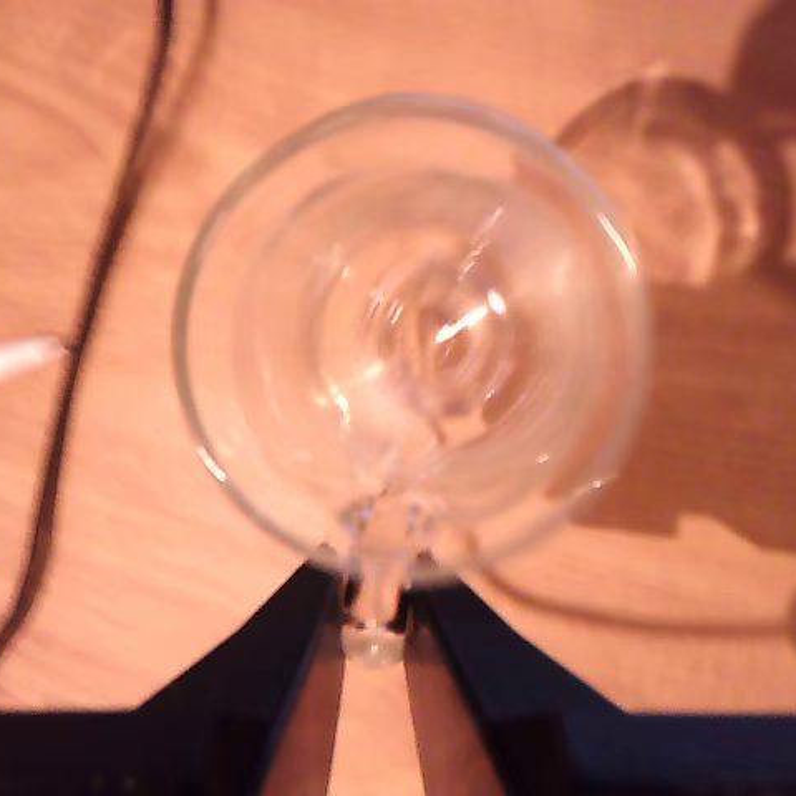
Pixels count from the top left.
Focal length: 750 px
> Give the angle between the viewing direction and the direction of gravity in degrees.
14°.
